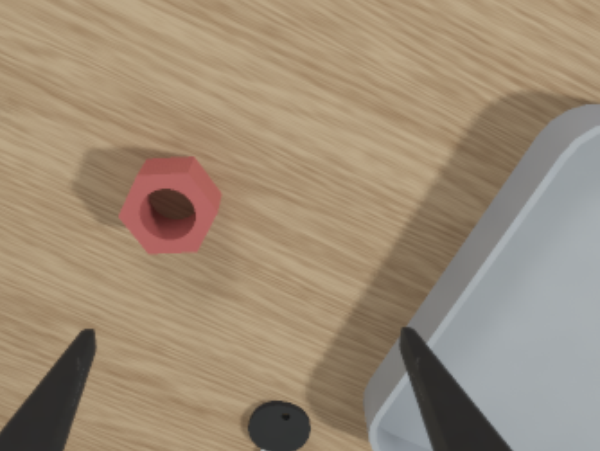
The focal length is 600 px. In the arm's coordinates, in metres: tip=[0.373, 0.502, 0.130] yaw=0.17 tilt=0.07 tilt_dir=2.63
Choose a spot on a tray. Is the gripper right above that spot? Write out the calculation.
Tray: at (577, 317)
Spot straight below the gripper: (262, 168)
Offset right in the picture: about 0.128 m
Offset up in the picture: about -0.060 m
Picture right, in the arm's axes = (cos(yaw), sin(yaw)) = (cos(0.17), sin(0.17)) = (0.986, 0.169)
Picture up, in the arm's axes = (-sin(yaw), cos(yaw)) = (-0.169, 0.986)
Move = offset right * picture right + offset up * picture up = 0.128 * (0.986, 0.169) + (-0.060) * (-0.169, 0.986) = (0.136, -0.038) m
Goal = tip + move = (0.373, 0.502) + (0.136, -0.038) = (0.509, 0.464) m
Distance to move = sqrt(0.136^2 + (-0.038)^2) = 0.141 m
Lined up (within 0.02 m)? 0.141 >= 0.02, so no
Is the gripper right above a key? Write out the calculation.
Key: at (275, 433)
Spot straight below the gripper: (262, 168)
Offset right in the picture: about 0.006 m
Offset up in the picture: about -0.128 m
Picture right, in the arm's axes = (cos(yaw), sin(yaw)) = (cos(0.17), sin(0.17)) = (0.986, 0.169)
Picture up, in the arm's axes = (-sin(yaw), cos(yaw)) = (-0.169, 0.986)
Move = offset right * picture right + offset up * picture up = 0.006 * (0.986, 0.169) + (-0.128) * (-0.169, 0.986) = (0.028, -0.125) m
Goal = tip + move = (0.373, 0.502) + (0.028, -0.125) = (0.401, 0.377) m
Distance to move = sqrt(0.028^2 + (-0.125)^2) = 0.128 m
Lined up (within 0.02 m)? 0.128 >= 0.02, so no
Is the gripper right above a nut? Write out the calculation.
Nut: at (162, 227)
Spot straight below the gripper: (262, 168)
Offset right in the picture: about -0.038 m
Offset up in the picture: about -0.021 m
Picture right, in the arm's axes = (cos(yaw), sin(yaw)) = (cos(0.17), sin(0.17)) = (0.986, 0.169)
Picture up, in the arm's axes = (-sin(yaw), cos(yaw)) = (-0.169, 0.986)
Move = offset right * picture right + offset up * picture up = -0.038 * (0.986, 0.169) + (-0.021) * (-0.169, 0.986) = (-0.034, -0.027) m
Goal = tip + move = (0.373, 0.502) + (-0.034, -0.027) = (0.339, 0.475) m
Distance to move = sqrt((-0.034)^2 + (-0.027)^2) = 0.043 m
Lined up (within 0.02 m)? 0.043 >= 0.02, so no
